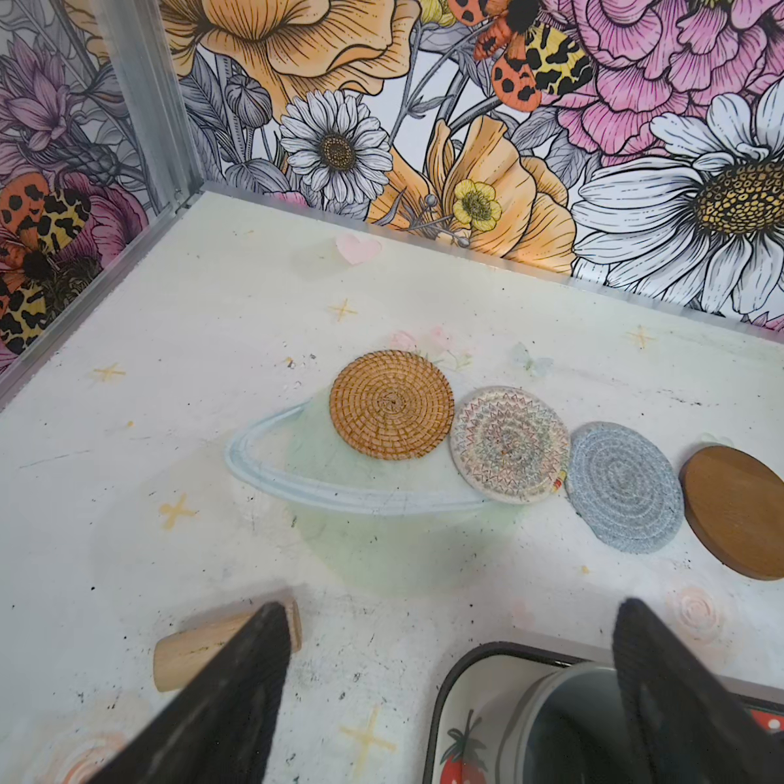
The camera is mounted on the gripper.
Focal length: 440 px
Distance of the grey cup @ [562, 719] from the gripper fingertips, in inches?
8.6 inches
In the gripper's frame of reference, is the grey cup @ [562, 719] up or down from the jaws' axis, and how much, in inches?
down by 7.5 inches
